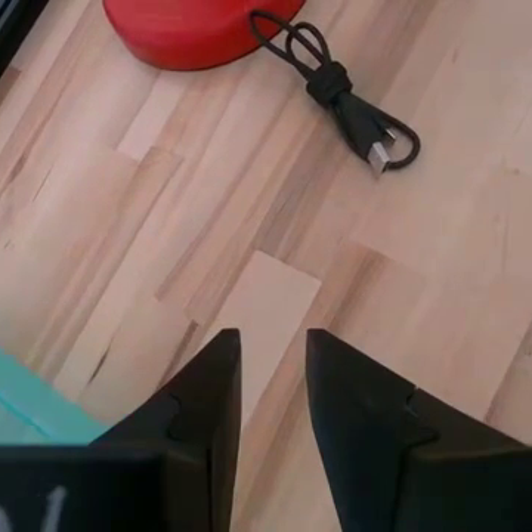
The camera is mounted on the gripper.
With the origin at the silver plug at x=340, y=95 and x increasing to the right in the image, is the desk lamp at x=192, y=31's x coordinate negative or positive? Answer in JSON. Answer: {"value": "negative"}
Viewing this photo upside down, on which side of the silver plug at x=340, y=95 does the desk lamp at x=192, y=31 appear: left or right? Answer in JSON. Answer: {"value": "right"}
